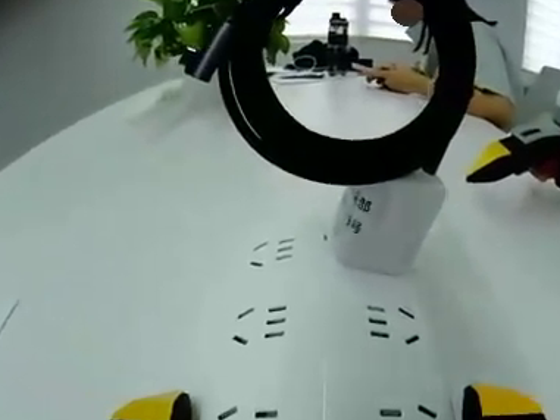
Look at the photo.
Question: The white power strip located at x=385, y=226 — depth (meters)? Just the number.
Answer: 0.127

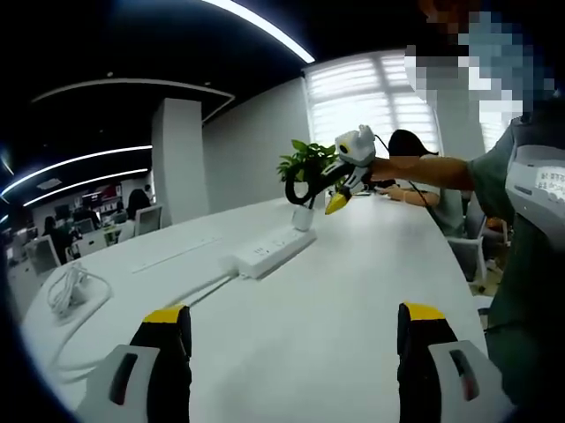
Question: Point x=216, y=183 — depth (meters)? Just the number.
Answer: 3.608

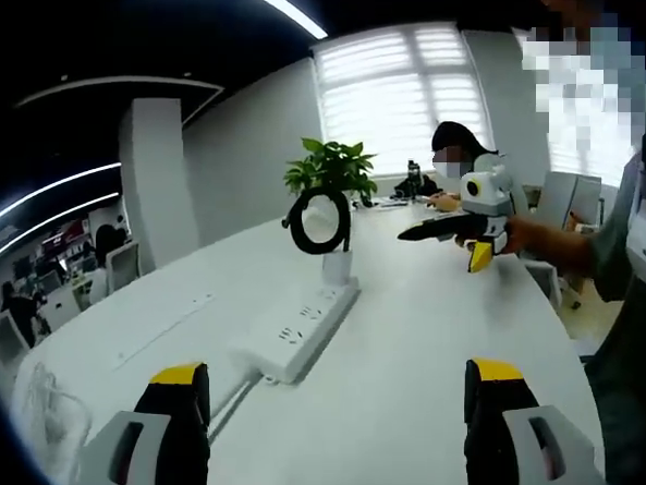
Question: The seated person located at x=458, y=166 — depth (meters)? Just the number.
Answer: 0.771

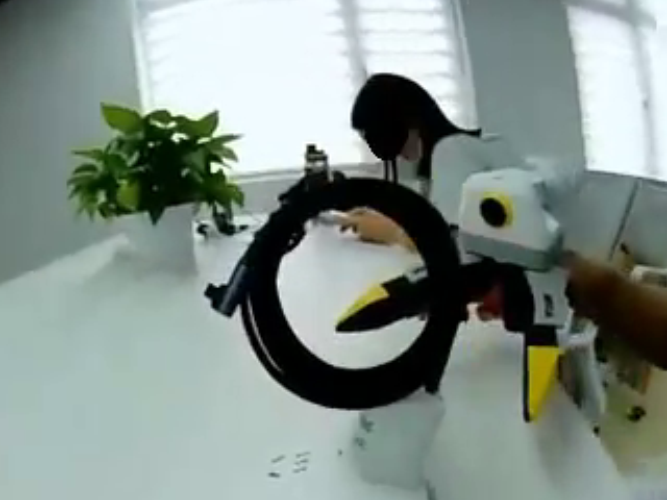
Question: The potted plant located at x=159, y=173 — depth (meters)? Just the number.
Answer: 0.800

